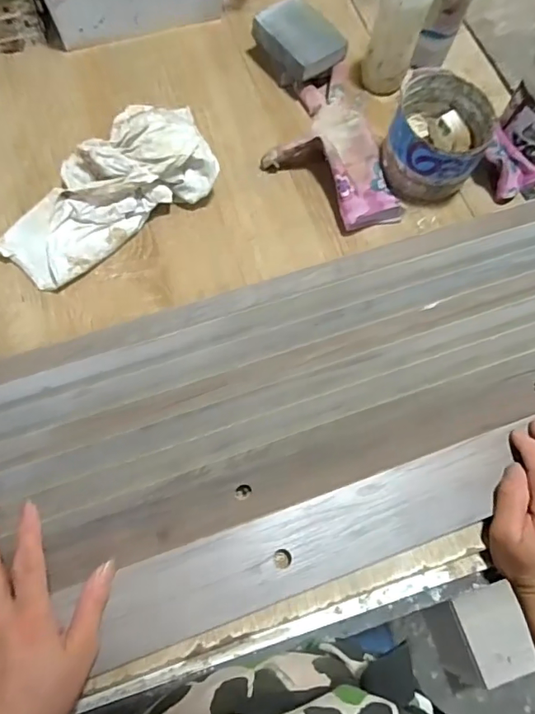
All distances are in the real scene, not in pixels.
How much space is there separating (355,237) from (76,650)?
46.4 cm

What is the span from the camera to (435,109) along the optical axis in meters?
0.57

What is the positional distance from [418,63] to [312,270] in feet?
1.17

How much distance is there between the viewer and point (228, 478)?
0.39 metres

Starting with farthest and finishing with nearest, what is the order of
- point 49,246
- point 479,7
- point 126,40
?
1. point 479,7
2. point 126,40
3. point 49,246

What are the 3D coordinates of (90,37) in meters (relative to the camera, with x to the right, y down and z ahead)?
(-0.220, -0.396, 0.622)

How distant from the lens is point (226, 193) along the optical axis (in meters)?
0.56

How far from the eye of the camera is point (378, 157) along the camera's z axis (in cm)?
57.1

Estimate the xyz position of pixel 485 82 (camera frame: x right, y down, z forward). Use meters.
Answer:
(0.280, -0.353, 0.658)

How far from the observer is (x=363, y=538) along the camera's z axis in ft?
1.33

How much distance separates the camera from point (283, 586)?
396 millimetres

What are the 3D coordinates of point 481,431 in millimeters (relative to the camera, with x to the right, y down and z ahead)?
(192, 68, 445)

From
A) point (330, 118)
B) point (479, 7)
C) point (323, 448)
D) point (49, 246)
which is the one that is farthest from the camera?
point (479, 7)

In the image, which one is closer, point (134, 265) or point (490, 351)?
point (490, 351)

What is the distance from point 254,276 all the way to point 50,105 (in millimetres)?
329

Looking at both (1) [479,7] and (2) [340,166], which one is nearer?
(2) [340,166]

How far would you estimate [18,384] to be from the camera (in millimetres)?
407

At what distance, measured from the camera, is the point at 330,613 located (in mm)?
411

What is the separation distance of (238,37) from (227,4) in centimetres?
6.4

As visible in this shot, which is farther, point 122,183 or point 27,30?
point 27,30

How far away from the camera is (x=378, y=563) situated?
40.9 centimetres

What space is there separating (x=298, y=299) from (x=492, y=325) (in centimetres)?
17.4

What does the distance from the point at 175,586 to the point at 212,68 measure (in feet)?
1.97
